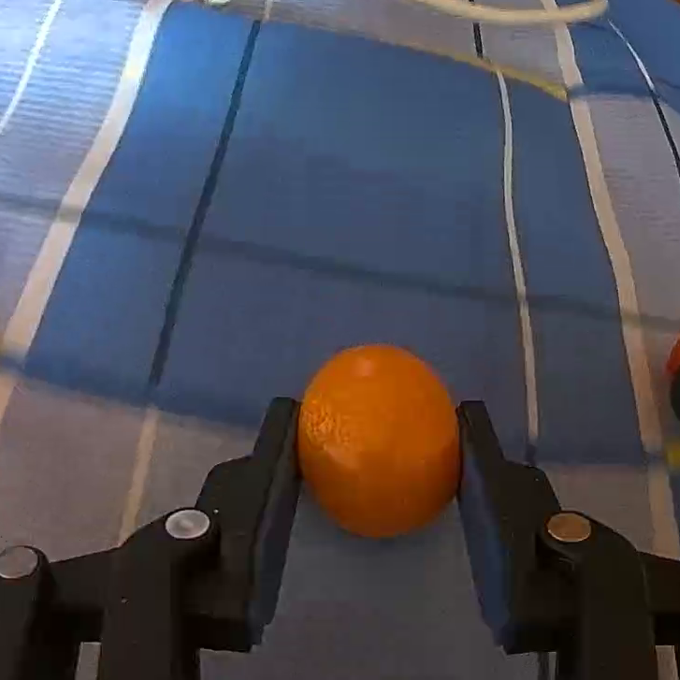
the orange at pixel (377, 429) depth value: 10.1 cm.
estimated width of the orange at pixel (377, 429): 3.1 cm.
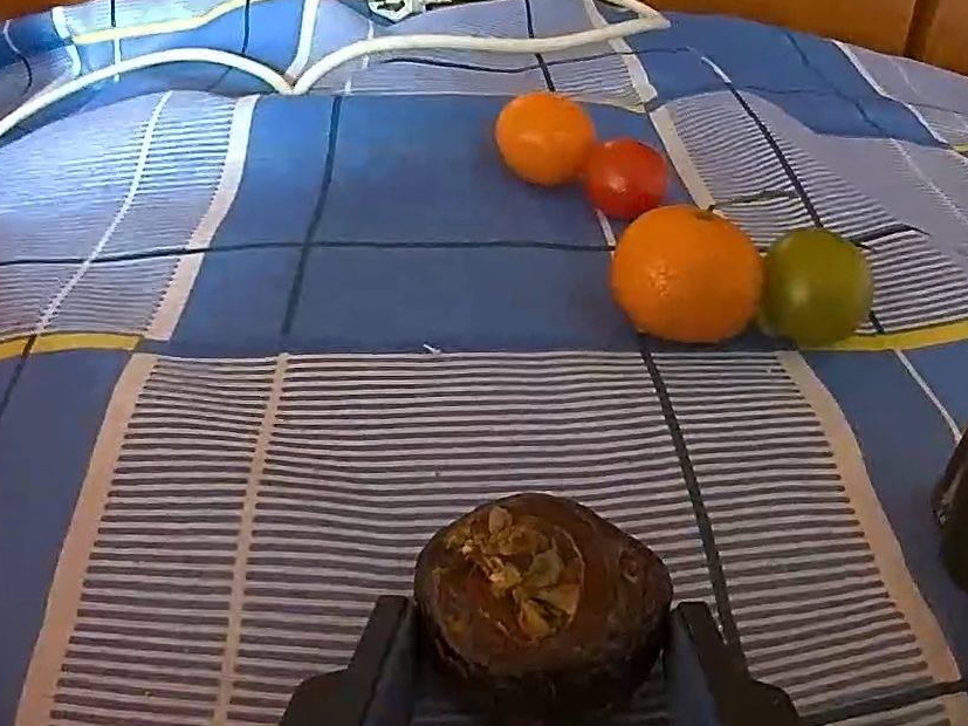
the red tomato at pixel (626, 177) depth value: 22.2 cm.
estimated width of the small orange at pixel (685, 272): 3.9 cm.
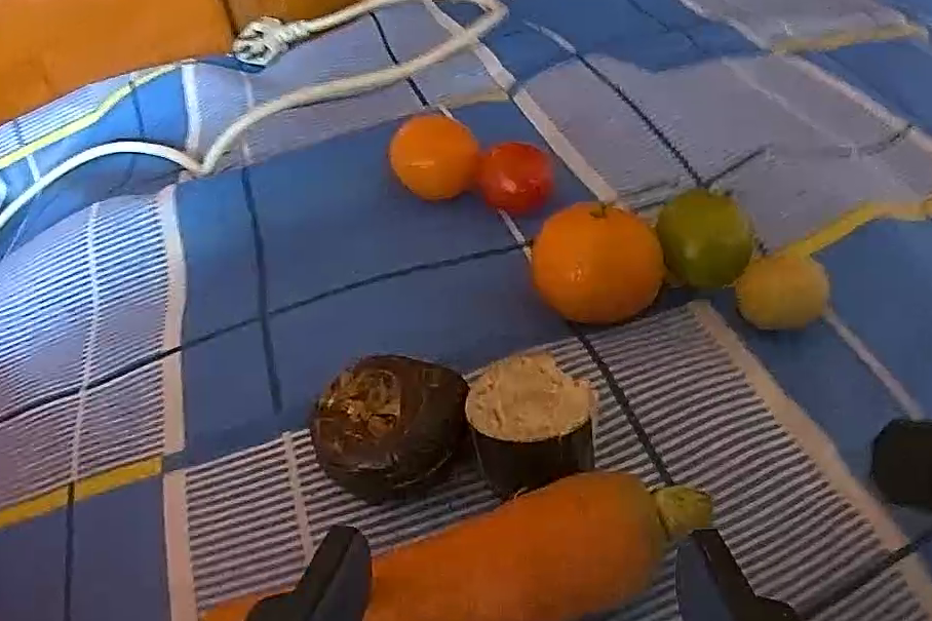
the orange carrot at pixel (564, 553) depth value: 12.0 cm.
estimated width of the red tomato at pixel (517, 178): 2.8 cm.
